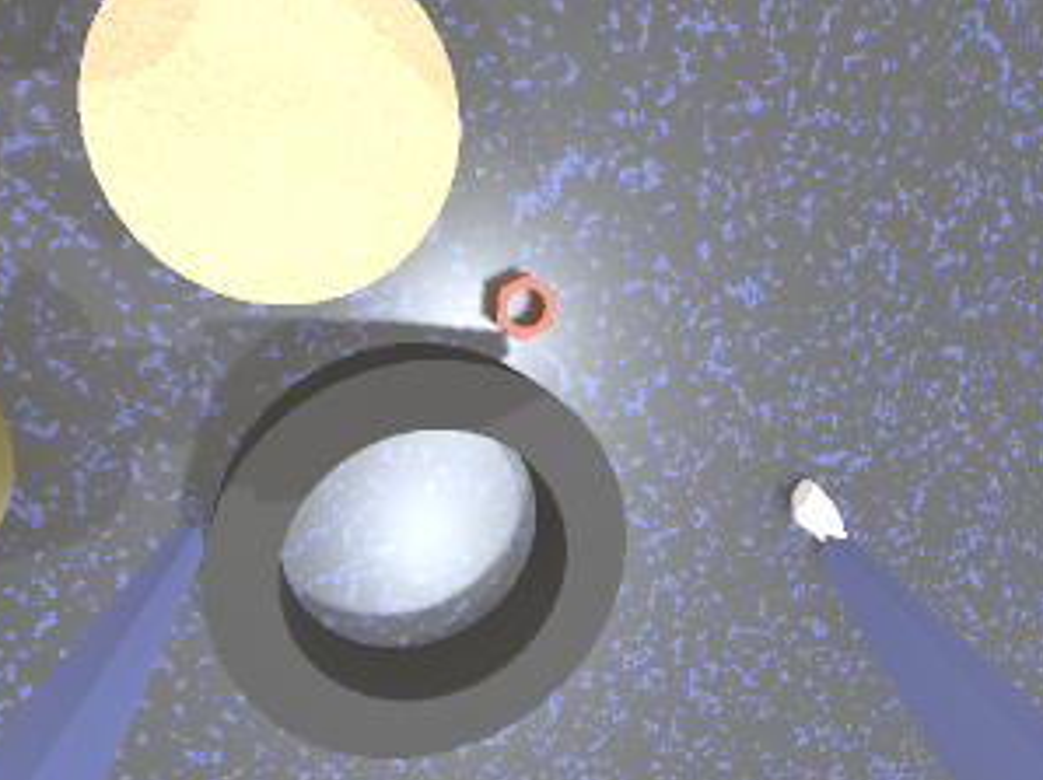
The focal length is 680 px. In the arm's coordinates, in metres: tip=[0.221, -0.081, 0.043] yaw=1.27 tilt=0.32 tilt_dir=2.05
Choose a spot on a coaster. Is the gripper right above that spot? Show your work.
Coaster: at (267, 110)
Going straight down, the gripper lands at: (433, 428)
Error right in the image ~ -0.038 m
Error up in the image ~ 0.075 m
Image right, in the arm's axes = (cos(yaw), sin(yaw)) = (cos(1.27), sin(1.27)) = (0.296, 0.955)
Image up, in the arm's axes = (-sin(yaw), cos(yaw)) = (-0.955, 0.296)
Move = error right * image right + error up * image up = -0.038 * (0.296, 0.955) + 0.075 * (-0.955, 0.296) = (-0.083, -0.014) m
Target = tip + move = (0.221, -0.081) + (-0.083, -0.014) = (0.138, -0.095) m
Length of the move = sqrt((-0.083)**2 + (-0.014)**2) = 0.084 m
Lined up (within 0.02 m)? 0.084 >= 0.02, so no
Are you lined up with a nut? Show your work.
Nut: at (537, 313)
Going straight down, the gripper lands at: (433, 428)
Error right in the image ~ 0.033 m
Error up in the image ~ 0.025 m
Image right, in the arm's axes = (cos(yaw), sin(yaw)) = (cos(1.27), sin(1.27)) = (0.296, 0.955)
Image up, in the arm's axes = (-sin(yaw), cos(yaw)) = (-0.955, 0.296)
Move = error right * image right + error up * image up = 0.033 * (0.296, 0.955) + 0.025 * (-0.955, 0.296) = (-0.014, 0.039) m
Target = tip + move = (0.221, -0.081) + (-0.014, 0.039) = (0.207, -0.042) m
Length of the move = sqrt((-0.014)**2 + 0.039**2) = 0.041 m
Lined up (within 0.02 m)? 0.041 >= 0.02, so no
